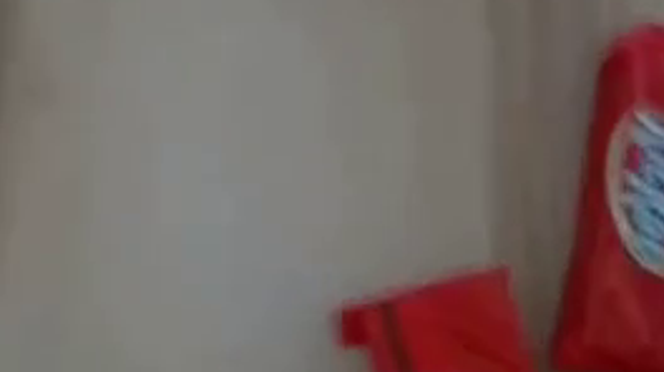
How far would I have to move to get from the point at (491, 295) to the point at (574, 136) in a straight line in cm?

4.6

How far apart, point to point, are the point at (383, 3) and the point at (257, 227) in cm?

6.1

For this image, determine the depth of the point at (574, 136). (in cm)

19.0

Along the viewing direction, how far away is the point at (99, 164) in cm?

17.9

